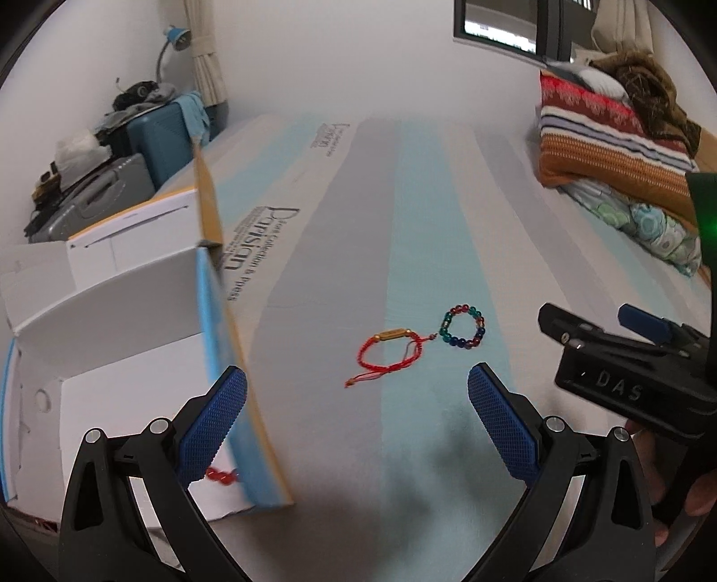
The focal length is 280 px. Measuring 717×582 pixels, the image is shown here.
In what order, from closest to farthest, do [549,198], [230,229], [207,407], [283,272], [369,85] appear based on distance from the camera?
[207,407] → [283,272] → [230,229] → [549,198] → [369,85]

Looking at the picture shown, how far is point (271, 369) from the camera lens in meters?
0.281

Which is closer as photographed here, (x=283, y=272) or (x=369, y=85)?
(x=283, y=272)

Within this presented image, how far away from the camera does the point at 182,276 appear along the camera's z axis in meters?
0.245

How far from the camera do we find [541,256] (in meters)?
0.438

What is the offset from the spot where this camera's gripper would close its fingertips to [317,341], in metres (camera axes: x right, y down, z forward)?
(-0.043, 0.019, 0.174)

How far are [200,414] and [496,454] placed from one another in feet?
0.869

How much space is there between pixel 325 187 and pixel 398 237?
247 millimetres

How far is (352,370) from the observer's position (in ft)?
0.918

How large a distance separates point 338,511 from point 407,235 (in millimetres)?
413

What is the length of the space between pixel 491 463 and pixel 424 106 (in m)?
1.174

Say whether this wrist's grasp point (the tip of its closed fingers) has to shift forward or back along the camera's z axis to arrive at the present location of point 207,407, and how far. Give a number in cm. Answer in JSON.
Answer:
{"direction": "back", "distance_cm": 5.4}

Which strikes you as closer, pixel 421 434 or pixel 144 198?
pixel 421 434

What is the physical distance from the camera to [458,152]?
76.6cm

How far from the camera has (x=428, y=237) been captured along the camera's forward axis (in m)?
0.456

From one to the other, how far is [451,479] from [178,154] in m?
1.166

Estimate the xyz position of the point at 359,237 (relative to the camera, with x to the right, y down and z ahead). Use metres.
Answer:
(0.006, -0.096, 0.453)

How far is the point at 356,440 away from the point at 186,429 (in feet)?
0.647

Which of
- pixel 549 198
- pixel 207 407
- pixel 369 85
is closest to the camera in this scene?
pixel 207 407

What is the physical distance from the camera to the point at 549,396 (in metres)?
0.249

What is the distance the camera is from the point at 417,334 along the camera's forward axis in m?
0.308

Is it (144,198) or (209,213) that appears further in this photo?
(144,198)

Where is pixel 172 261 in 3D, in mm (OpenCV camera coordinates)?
(-182, -33, 228)

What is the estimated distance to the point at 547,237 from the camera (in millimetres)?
489

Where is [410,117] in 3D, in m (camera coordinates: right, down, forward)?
(0.225, -0.729, 0.955)

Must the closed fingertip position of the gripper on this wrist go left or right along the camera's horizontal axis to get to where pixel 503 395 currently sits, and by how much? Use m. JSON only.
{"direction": "right", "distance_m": 0.052}

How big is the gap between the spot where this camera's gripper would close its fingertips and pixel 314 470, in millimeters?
153
